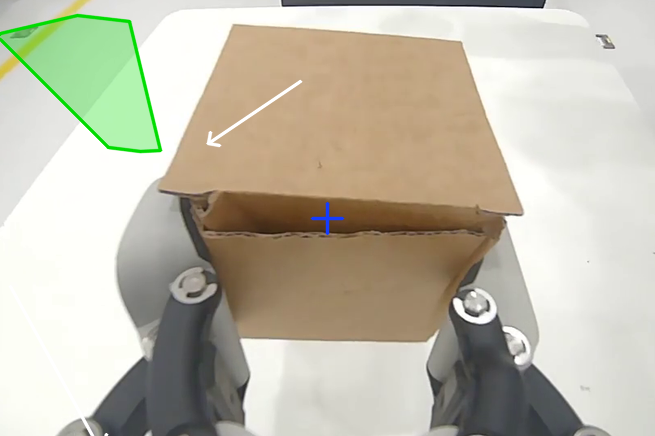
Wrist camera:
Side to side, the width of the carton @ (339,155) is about 8.1 cm.
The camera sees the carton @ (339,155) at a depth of 9.4 cm.
